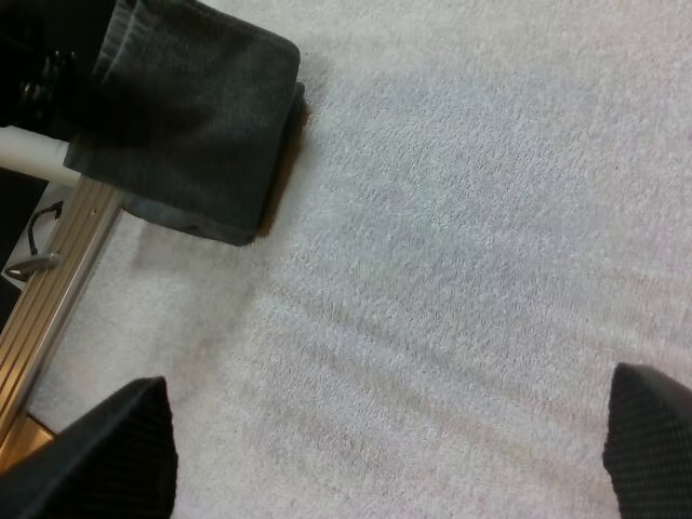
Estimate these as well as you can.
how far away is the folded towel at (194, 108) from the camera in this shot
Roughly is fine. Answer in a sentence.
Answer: The depth is 484 mm.
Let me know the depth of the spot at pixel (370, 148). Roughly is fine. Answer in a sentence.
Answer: It's about 506 mm away.
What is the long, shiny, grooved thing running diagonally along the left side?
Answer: It is a metal rail.
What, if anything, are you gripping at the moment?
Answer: Nothing; the gripper is open
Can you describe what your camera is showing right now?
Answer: A dark folded cloth sits at the upper left of a pale, textured fabric surface, beside a metal rail, with two dark gripper fingers at the lower corners.
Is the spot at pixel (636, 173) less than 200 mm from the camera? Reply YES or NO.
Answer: NO.
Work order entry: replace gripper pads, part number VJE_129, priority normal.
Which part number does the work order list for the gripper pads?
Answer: VJE_129
